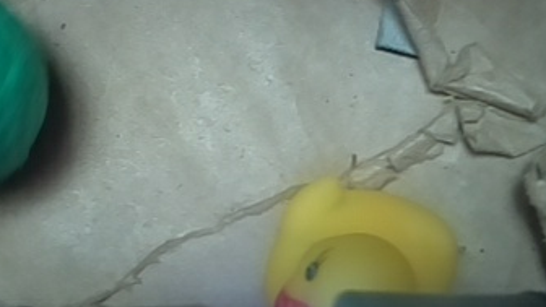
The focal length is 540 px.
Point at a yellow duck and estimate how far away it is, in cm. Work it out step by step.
Location: (333, 218)
Edges: (266, 283), (434, 215)
Size in the image = √((434 − 266)² + (283 − 215)²) = 181 px
Real size ≈ 3.4 cm
Depth = focal length × real size ÷ size in the image = 540 × 3.4 ÷ 181 = 10.1 cm
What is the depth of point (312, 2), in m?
0.109
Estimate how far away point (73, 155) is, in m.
0.109
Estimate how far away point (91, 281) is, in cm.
10.6
